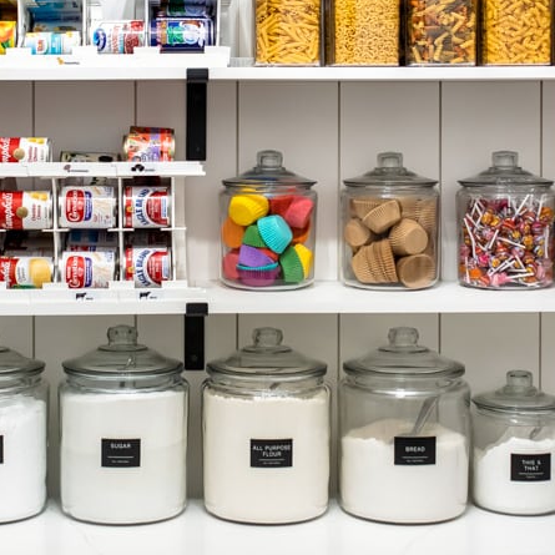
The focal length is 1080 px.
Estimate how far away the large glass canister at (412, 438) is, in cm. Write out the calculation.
Opposite edges: (404, 326), (404, 524)
True size ≈ 37.1 cm
Size in the image = 524 - 326 = 198 px
Depth = focal length · true size / size in the image = 1080 · 37.1 / 198 = 202.4 cm
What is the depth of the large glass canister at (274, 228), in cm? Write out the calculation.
Opposite edges: (268, 150), (268, 289)
True size ≈ 26.4 cm
Size in the image = 289 - 150 = 139 px
Depth = focal length · true size / size in the image = 1080 · 26.4 / 139 = 205.1 cm
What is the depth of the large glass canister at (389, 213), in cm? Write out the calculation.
Opposite edges: (389, 152), (389, 287)
True size ≈ 25.8 cm
Size in the image = 287 - 152 = 135 px
Depth = focal length · true size / size in the image = 1080 · 25.8 / 135 = 206.4 cm
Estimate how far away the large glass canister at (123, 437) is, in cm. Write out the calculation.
Opposite edges: (123, 324), (123, 526)
True size ≈ 37.2 cm
Size in the image = 526 - 324 = 202 px
Depth = focal length · true size / size in the image = 1080 · 37.2 / 202 = 198.9 cm
